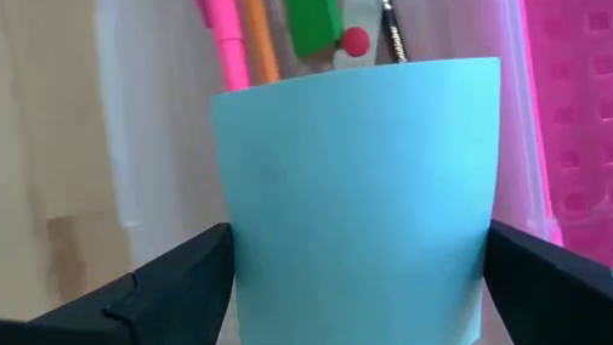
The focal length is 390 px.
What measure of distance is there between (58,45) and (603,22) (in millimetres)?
220

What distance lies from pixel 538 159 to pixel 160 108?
14.8 centimetres

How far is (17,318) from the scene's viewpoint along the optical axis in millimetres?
175

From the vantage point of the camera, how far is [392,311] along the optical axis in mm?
85

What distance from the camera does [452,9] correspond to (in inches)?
5.76

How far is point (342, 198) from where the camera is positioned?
8.0cm

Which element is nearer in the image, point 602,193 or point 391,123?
point 391,123

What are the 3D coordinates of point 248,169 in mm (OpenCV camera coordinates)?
(-13, -1, 87)

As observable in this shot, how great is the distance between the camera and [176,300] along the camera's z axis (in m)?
0.07

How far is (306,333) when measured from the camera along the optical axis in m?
0.09

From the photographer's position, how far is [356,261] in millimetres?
82

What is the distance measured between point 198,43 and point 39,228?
0.10 metres

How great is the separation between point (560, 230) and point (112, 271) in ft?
0.60

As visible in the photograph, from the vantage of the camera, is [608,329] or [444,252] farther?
[444,252]

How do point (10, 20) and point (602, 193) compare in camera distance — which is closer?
point (602, 193)

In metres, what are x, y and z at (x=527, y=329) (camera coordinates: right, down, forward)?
(0.048, 0.034, 0.082)

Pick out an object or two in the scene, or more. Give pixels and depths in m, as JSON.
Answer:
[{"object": "orange pencil", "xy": [254, 23], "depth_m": 0.149}, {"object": "scissors", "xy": [392, 24], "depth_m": 0.144}]

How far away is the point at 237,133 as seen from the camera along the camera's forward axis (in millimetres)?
87
